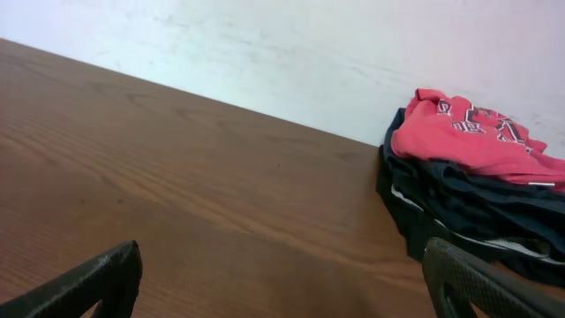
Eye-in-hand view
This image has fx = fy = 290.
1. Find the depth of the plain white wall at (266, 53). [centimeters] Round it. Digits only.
58
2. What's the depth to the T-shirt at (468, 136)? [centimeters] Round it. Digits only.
38
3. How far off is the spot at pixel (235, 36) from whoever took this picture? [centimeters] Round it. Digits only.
58
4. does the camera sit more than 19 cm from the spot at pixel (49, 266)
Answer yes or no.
Yes
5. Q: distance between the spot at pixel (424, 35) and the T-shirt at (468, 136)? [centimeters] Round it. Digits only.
22
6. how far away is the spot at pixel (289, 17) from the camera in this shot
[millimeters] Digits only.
538
